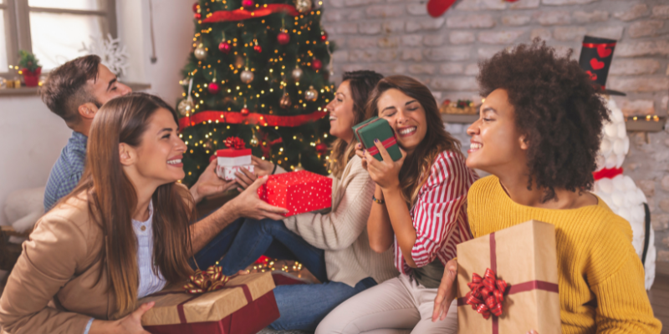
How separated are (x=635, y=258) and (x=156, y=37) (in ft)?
12.2

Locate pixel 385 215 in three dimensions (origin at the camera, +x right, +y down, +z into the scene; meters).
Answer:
(0.18, 0.17, 1.70)

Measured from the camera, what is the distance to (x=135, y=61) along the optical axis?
3.85 meters

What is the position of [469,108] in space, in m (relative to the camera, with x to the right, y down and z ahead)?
(0.98, -0.43, 3.43)

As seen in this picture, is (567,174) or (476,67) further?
(476,67)

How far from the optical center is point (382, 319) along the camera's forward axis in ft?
5.36

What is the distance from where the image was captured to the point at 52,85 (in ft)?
6.16

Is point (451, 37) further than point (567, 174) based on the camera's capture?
Yes

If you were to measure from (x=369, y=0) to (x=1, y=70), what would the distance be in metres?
2.71

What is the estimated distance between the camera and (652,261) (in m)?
2.36

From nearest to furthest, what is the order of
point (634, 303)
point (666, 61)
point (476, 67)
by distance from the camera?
point (634, 303) → point (666, 61) → point (476, 67)

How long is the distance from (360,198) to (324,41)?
179 centimetres

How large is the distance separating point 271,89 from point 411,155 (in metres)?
1.74

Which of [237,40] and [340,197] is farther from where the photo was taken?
[237,40]

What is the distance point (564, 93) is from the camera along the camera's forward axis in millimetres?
1115

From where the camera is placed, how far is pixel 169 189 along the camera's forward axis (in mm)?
1558

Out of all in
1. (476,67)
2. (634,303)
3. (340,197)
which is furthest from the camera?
(476,67)

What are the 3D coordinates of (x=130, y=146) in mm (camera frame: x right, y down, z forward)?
(-587, -59, 1359)

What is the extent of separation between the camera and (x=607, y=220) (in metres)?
1.11

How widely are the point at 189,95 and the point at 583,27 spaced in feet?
8.77

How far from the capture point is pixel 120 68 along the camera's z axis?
3764mm

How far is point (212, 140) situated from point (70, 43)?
1.33 meters

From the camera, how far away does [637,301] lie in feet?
3.52
